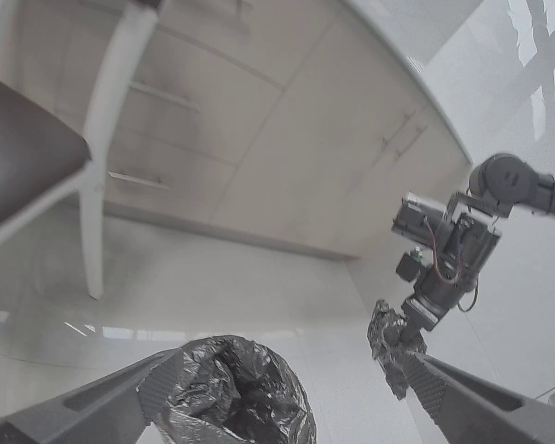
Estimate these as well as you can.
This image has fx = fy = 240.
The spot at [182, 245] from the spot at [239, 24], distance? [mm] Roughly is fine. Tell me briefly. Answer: I get 638 millimetres.
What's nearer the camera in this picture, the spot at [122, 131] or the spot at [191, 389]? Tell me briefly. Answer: Pretty sure it's the spot at [191, 389].
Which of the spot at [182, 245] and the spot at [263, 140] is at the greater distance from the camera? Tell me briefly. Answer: That would be the spot at [182, 245].
